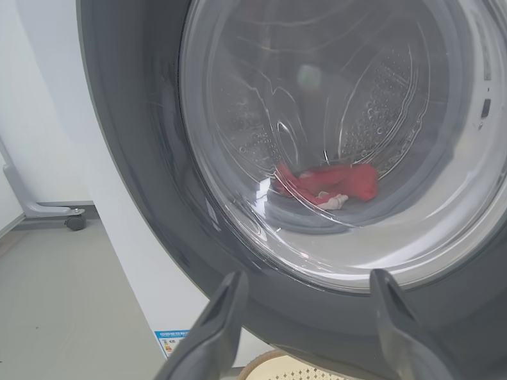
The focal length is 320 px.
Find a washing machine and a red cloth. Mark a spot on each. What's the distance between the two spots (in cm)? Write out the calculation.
Washing machine: at (286, 117), depth ~ 40.4 cm
Red cloth: at (335, 181), depth ~ 45.1 cm
Gap across the image ~ 10.2 cm
Depth gap = 45.1 - 40.4 = 4.7 cm
Straight-line distance = sqrt(gap across the image**2 + depth gap**2) = sqrt(10.2**2 + 4.7**2) = 11.2 cm
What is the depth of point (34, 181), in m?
0.915
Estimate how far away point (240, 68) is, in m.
0.343
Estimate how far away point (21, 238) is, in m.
0.925
